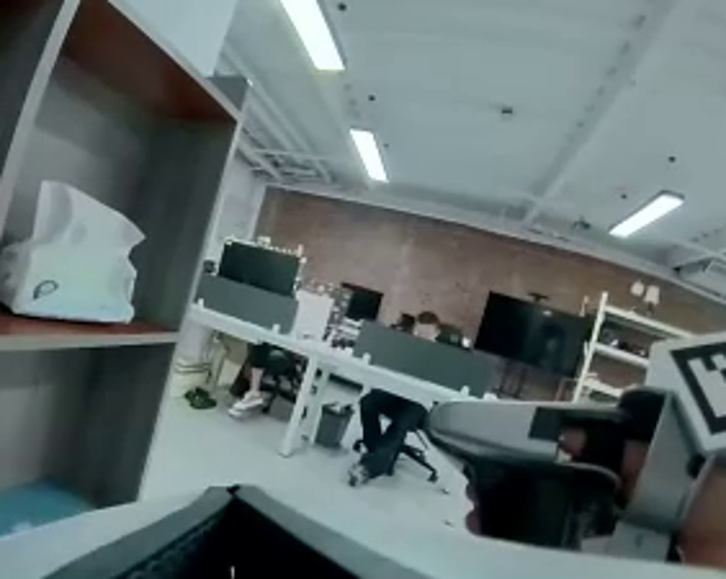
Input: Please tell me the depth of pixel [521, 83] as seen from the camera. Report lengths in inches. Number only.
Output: 104.5
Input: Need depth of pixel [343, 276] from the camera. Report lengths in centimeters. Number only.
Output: 521.5
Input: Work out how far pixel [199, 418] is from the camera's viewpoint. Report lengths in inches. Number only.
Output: 97.9
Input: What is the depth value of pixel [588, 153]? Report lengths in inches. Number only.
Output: 116.8
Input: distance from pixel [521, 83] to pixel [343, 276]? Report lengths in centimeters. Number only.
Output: 318.6
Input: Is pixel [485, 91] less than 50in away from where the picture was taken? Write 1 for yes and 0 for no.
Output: 0
